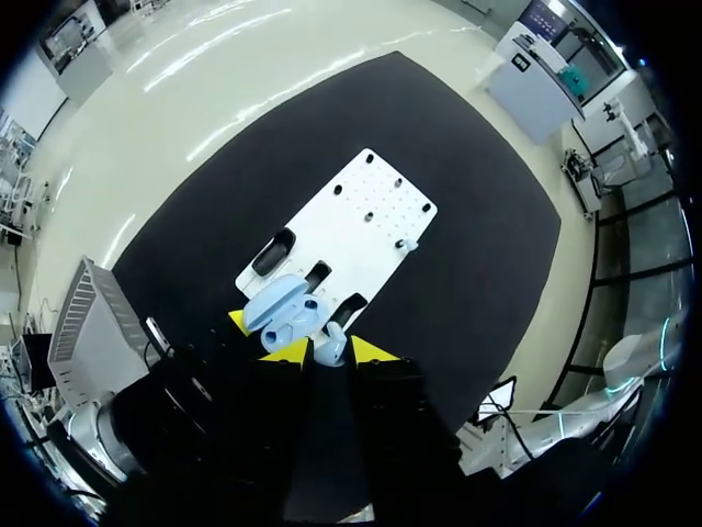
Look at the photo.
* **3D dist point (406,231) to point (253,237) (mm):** 225
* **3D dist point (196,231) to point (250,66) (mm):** 464
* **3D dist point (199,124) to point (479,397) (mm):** 777
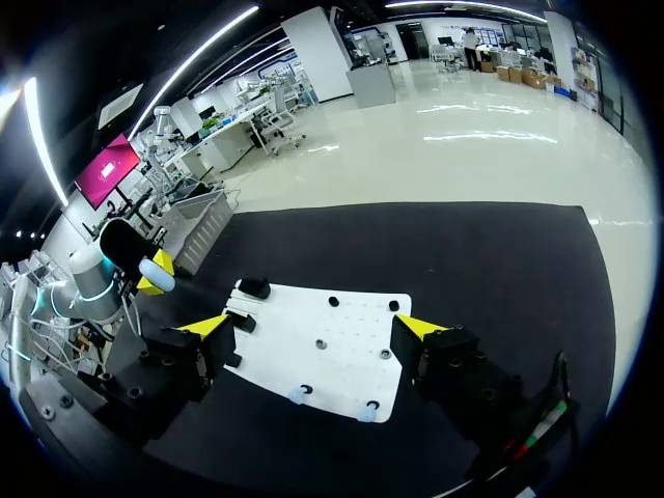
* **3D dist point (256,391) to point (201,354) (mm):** 232
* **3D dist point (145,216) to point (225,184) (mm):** 1636
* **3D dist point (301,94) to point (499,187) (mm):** 4879
